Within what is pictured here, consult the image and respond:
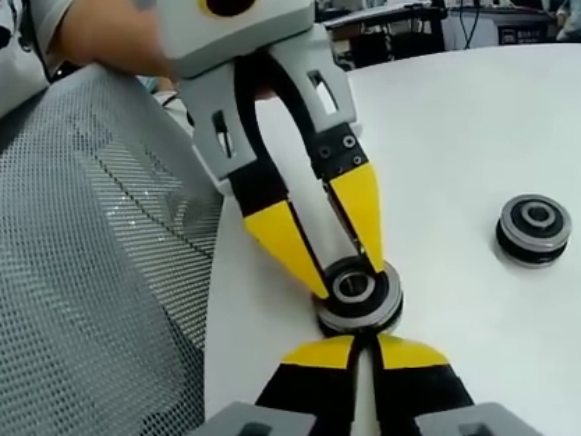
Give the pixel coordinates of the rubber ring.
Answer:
[390, 305]

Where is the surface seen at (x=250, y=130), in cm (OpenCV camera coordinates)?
(-2.0, -4.1, 13.7)

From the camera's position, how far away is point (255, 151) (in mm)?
133

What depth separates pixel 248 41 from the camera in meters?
0.112

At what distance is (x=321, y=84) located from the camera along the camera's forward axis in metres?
0.131

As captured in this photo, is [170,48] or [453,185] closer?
[170,48]

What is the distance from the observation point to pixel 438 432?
45 mm

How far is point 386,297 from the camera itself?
0.393 feet

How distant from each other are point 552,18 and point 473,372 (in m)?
2.244

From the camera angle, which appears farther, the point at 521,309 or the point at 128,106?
the point at 128,106

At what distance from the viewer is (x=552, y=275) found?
4.05 inches

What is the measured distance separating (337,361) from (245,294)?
97mm

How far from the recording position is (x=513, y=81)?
29.3 centimetres

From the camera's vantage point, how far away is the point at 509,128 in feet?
0.689

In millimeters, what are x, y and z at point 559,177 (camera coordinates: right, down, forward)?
(189, -26, 145)

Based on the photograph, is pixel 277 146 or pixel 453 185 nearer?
pixel 453 185

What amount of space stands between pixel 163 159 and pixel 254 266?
0.137 m

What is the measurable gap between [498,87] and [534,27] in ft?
5.952
